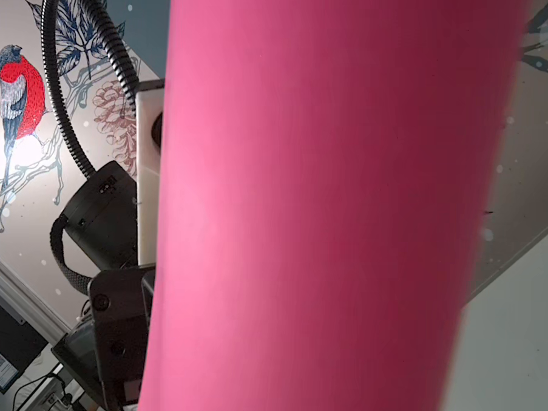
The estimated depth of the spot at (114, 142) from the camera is 72.0cm.
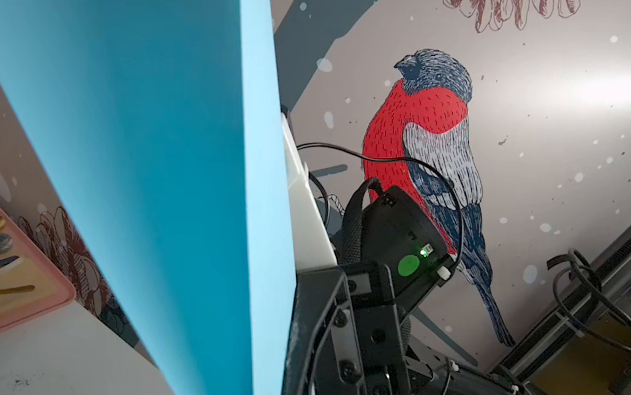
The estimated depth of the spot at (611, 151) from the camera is 66.2cm.
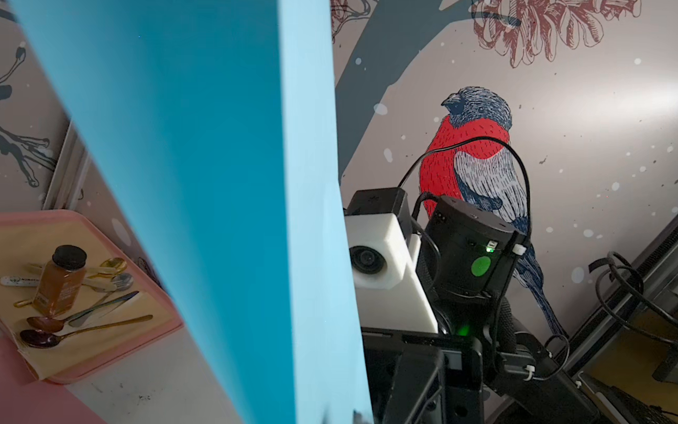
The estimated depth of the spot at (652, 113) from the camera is 57.5cm.
